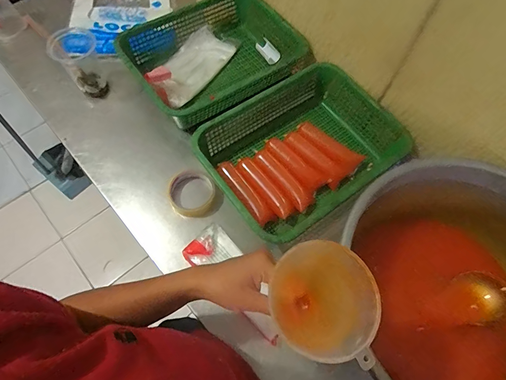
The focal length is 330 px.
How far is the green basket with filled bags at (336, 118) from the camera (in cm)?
64.7
